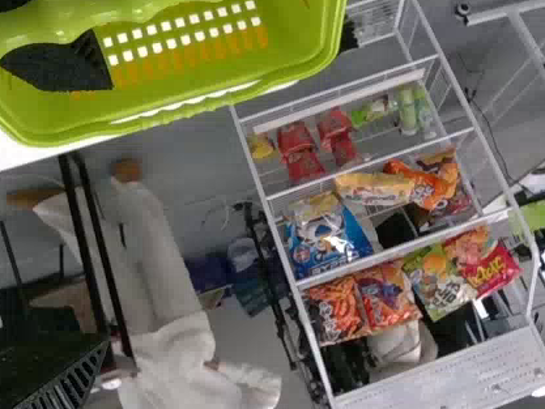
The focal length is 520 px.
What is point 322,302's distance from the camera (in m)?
1.61

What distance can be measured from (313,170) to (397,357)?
6.527 feet

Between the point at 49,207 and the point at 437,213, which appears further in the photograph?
the point at 49,207

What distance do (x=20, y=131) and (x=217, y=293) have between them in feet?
13.89

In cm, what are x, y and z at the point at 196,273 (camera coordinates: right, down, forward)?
(-62.1, 57.2, 425.0)

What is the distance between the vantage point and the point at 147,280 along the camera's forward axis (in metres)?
2.32

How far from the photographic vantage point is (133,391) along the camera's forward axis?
216.1cm

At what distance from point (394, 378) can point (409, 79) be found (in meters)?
0.98

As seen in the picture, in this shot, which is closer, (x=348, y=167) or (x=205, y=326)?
(x=348, y=167)

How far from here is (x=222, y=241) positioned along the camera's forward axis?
4097 mm

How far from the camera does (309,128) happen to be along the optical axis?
177.8cm

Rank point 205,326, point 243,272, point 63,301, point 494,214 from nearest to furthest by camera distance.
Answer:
1. point 494,214
2. point 205,326
3. point 63,301
4. point 243,272

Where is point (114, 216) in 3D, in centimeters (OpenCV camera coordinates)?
(-87.9, 6.7, 288.7)

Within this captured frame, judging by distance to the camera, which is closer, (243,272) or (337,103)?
(337,103)

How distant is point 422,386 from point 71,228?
1.62 metres

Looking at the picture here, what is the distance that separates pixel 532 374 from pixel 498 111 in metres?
1.99

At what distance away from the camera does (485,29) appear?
91.84 inches

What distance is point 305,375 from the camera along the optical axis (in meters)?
3.30

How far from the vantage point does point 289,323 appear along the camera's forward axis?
3725mm

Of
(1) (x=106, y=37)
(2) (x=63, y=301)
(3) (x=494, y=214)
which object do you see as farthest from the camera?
(2) (x=63, y=301)

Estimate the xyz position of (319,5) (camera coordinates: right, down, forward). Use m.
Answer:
(0.034, -0.144, 0.373)

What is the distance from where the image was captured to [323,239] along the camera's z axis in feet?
5.38

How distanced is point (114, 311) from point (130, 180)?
0.62 metres
